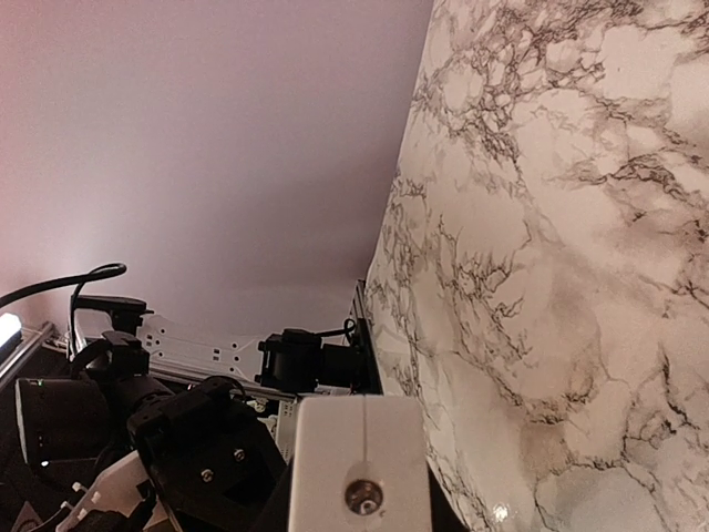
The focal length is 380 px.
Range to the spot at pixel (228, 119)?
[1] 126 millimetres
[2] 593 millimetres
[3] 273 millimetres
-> 2
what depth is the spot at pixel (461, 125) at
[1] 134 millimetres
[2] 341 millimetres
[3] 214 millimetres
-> 2
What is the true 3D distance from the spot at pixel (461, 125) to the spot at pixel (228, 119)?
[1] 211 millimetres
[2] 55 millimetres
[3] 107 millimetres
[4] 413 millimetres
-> 4
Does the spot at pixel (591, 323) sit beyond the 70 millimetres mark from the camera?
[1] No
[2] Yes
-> 2
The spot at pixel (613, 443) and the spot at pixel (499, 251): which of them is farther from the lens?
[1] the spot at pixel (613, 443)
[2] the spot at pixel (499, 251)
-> 2
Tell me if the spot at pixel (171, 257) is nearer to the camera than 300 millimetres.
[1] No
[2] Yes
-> 1
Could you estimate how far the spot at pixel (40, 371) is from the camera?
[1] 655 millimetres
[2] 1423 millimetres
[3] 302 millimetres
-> 1
